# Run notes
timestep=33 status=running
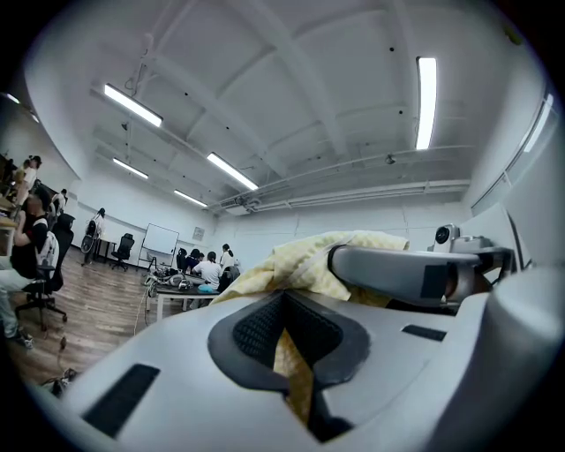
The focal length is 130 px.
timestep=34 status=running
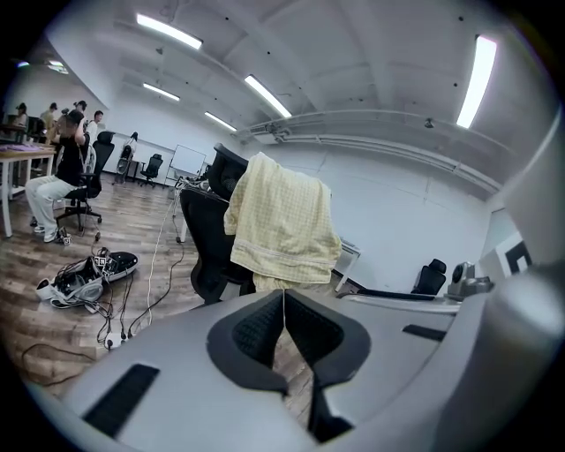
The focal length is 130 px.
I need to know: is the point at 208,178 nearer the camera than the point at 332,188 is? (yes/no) yes
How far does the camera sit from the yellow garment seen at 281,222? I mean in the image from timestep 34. about 0.19 m
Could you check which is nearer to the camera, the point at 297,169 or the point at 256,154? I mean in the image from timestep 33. the point at 256,154
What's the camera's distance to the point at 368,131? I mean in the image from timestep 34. about 2.28 m
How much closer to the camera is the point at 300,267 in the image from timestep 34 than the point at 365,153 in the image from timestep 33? 2.21 m
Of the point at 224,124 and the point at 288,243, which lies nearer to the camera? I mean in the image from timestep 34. the point at 288,243
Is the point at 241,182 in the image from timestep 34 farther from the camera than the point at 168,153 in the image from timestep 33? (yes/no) no
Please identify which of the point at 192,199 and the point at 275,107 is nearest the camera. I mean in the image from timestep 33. the point at 275,107
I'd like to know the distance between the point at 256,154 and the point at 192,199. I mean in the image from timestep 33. about 2.57 m
